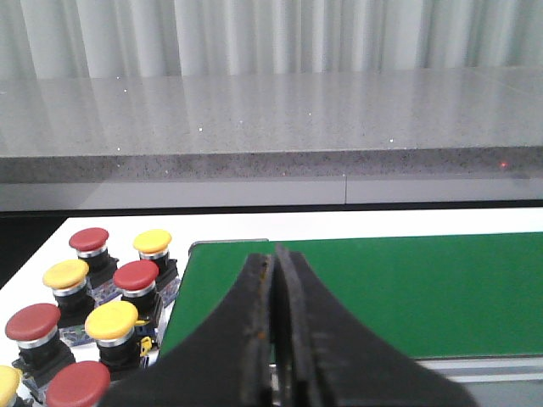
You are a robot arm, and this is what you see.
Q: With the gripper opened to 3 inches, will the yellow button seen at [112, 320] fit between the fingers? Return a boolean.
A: true
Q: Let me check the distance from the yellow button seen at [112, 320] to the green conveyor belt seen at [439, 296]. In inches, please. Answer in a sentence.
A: The vector from the yellow button seen at [112, 320] to the green conveyor belt seen at [439, 296] has a length of 10.1 inches.
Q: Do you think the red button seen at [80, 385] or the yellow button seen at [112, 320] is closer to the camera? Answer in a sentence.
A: Of the two, the red button seen at [80, 385] and the yellow button seen at [112, 320], the one nearest the camera is the red button.
